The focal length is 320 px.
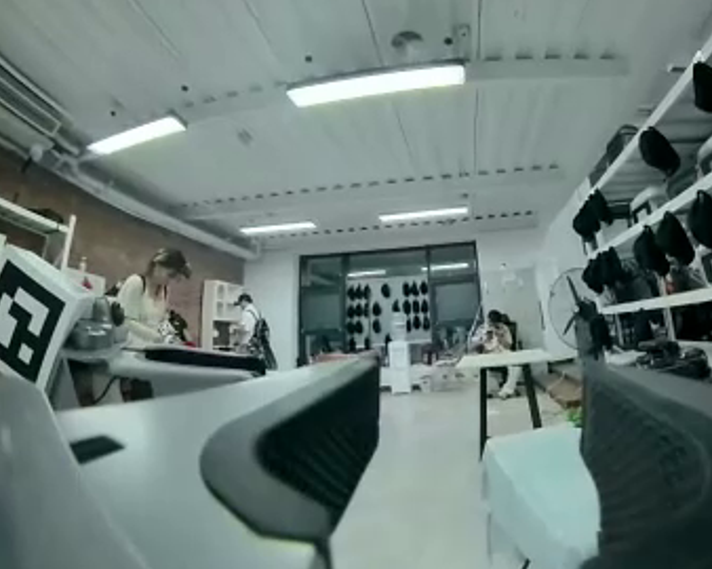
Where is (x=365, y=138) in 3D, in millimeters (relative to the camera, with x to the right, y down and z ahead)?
(32, -1449, 3050)

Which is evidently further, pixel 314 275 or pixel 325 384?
pixel 314 275

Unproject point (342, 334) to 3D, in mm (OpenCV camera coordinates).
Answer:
(-244, 852, 5815)

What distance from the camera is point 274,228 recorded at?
480.7cm

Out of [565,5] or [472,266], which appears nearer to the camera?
[565,5]

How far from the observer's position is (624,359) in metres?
1.638

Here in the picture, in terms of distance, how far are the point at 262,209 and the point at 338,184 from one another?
4.126 ft

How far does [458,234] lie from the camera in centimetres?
530.3

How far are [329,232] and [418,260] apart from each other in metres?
1.731

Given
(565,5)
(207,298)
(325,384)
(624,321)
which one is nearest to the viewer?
(325,384)

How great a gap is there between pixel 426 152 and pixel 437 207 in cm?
99.8

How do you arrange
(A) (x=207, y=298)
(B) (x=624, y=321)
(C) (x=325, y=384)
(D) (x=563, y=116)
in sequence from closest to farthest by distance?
(C) (x=325, y=384) → (D) (x=563, y=116) → (B) (x=624, y=321) → (A) (x=207, y=298)

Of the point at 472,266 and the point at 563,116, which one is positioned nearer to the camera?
the point at 563,116

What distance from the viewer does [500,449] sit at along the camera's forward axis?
2.900 feet

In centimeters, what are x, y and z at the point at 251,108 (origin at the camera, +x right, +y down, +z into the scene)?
(-92.9, -135.9, 245.4)

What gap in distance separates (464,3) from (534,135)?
1.803 meters

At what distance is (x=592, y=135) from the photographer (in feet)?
8.143

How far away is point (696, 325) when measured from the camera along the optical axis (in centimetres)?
177.8

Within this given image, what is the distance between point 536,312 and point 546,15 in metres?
4.265

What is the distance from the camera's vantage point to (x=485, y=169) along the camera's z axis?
3.500 metres

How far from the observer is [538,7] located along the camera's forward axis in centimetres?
126.9

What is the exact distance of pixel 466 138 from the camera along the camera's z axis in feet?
9.430

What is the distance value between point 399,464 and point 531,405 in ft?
3.821
